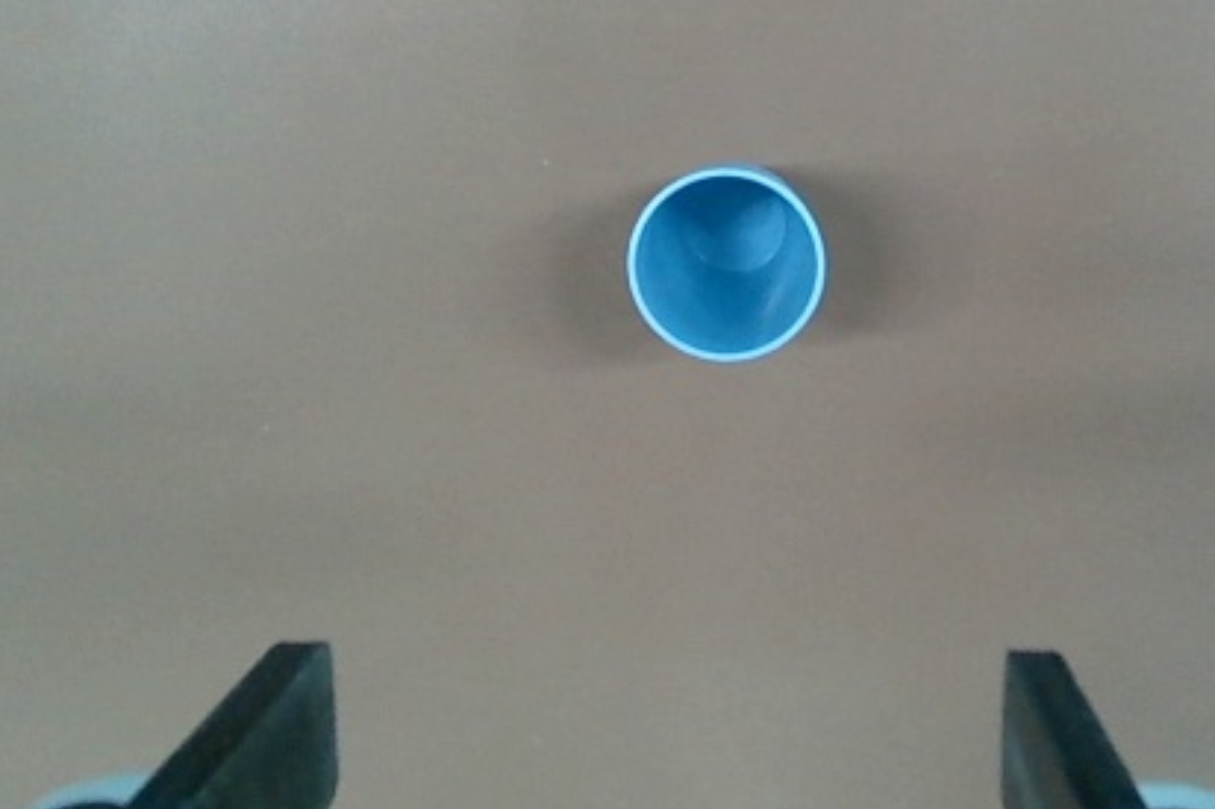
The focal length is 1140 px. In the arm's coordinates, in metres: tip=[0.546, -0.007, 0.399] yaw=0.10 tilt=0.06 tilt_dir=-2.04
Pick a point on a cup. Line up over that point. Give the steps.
Cup: pixel (725, 245)
Spot straight below the gripper: (750, 251)
Offset right in the image ≈ -0.012 m
Offset up in the image ≈ 0.003 m
Image right, in the arm's axes = (cos(yaw), sin(yaw)) = (cos(0.10), sin(0.10)) = (0.995, 0.100)
Image up, in the arm's axes = (-sin(yaw), cos(yaw)) = (-0.100, 0.995)
Move = offset right · image right + offset up · image up = -0.012 · (0.995, 0.100) + 0.003 · (-0.100, 0.995) = (-0.012, 0.002) m
New position = tip + move = (0.546, -0.007) + (-0.012, 0.002) = (0.534, -0.005) m
Distance to move = √((-0.012)² + 0.002²) = 0.012 m
Already lined up (within 0.02 m)? 0.012 < 0.02, so yes
